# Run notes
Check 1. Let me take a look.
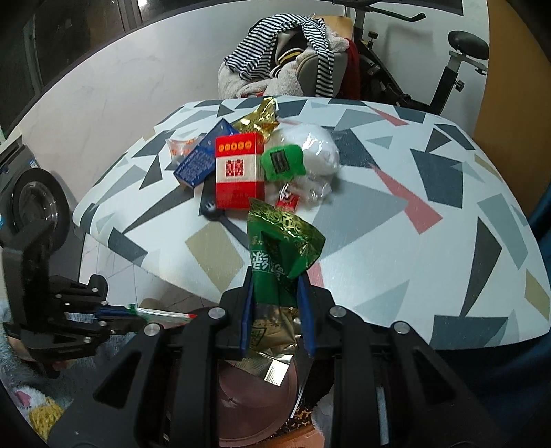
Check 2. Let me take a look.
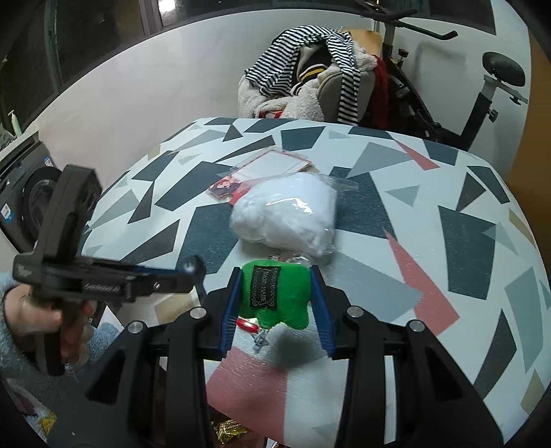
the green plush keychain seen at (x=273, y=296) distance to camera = 11.3 cm
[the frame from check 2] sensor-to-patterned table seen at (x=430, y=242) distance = 20.5 cm
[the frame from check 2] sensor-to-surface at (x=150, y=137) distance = 98.1 cm
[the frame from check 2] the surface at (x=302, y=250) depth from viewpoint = 19.2 cm
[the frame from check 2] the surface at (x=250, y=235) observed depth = 21.7 cm
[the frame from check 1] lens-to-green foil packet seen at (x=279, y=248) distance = 10.9 cm
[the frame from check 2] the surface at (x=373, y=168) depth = 32.5 cm
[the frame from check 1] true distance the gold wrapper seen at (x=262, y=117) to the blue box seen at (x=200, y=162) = 10.4 cm
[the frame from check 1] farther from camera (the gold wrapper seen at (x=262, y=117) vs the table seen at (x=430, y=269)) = the gold wrapper
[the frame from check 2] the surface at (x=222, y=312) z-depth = 8.2 cm
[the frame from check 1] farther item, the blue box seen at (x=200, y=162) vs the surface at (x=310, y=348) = the blue box seen at (x=200, y=162)
